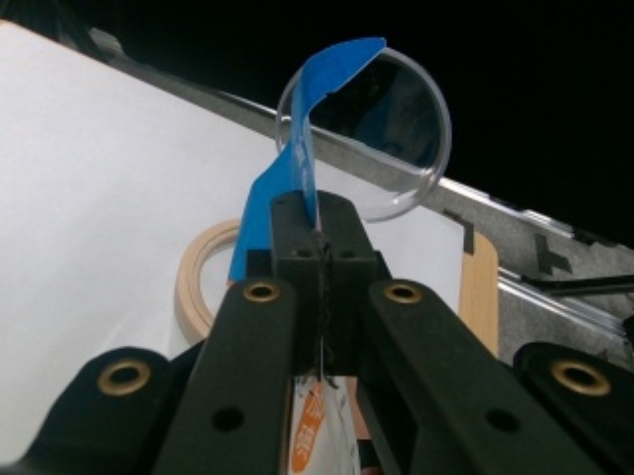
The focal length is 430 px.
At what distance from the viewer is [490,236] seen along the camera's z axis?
1581mm

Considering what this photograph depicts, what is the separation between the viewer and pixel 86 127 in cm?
35.2

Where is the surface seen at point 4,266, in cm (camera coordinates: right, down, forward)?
(-19.5, 1.8, 25.2)

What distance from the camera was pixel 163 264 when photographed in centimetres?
29.1

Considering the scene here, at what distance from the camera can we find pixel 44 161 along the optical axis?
31.4 centimetres

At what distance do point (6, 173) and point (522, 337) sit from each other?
54.45 inches

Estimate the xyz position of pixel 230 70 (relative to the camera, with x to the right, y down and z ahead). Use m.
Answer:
(-0.270, -0.524, 1.325)

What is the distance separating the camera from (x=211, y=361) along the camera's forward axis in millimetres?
60

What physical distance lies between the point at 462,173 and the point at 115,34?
3.899 ft

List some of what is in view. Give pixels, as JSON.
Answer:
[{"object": "blue sealing strip", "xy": [296, 179]}]

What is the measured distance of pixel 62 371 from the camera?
0.740 ft

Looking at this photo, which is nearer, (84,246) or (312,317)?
(312,317)

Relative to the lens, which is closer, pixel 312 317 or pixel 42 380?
pixel 312 317

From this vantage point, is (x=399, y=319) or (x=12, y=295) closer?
(x=399, y=319)

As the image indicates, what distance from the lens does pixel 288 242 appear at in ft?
0.305

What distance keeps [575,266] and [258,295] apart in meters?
1.812

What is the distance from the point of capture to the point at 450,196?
166.1cm

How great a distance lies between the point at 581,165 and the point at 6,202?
4.488 feet
